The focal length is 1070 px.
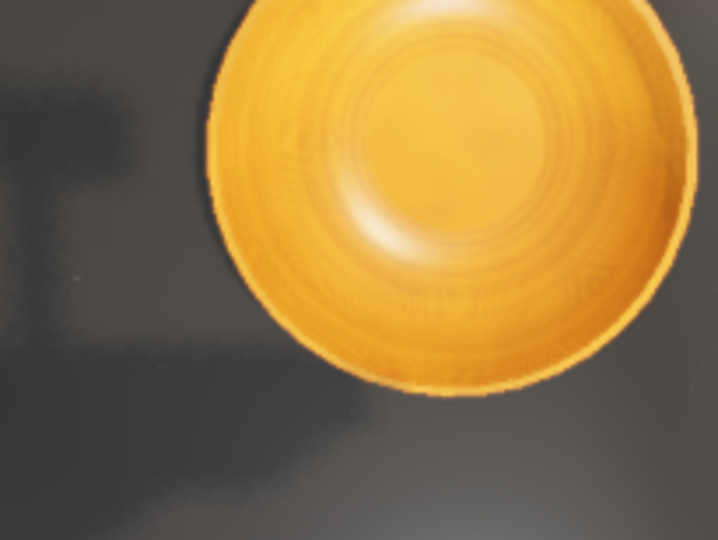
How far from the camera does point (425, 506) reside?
1.472ft

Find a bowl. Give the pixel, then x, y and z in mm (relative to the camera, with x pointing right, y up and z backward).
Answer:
(453, 149), at (35, 43, -393)

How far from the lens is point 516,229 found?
39.9 centimetres

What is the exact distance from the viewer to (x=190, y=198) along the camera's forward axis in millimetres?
417

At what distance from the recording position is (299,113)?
0.39m

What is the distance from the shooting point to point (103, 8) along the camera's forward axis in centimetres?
39.9

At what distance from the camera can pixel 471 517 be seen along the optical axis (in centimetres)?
44.7
